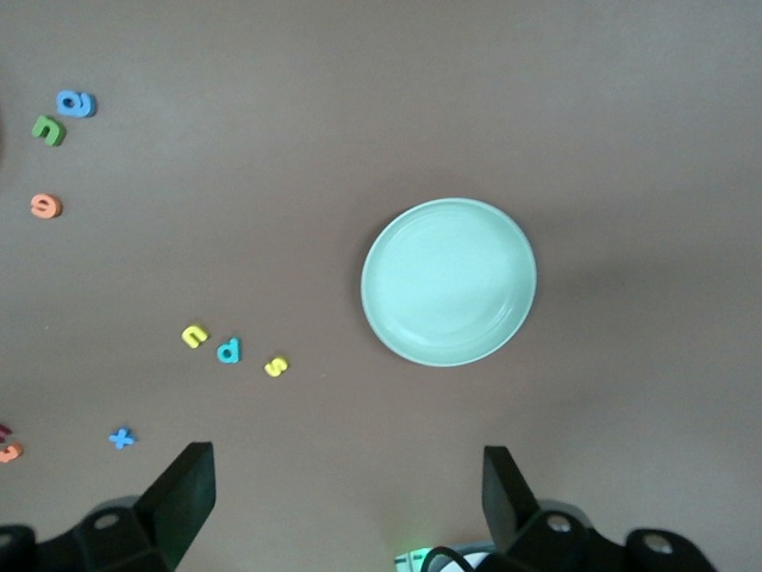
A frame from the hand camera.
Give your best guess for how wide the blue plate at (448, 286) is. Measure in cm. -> Around 20.3 centimetres, I'd say.
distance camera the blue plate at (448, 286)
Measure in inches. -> The depth is 21.5 inches.
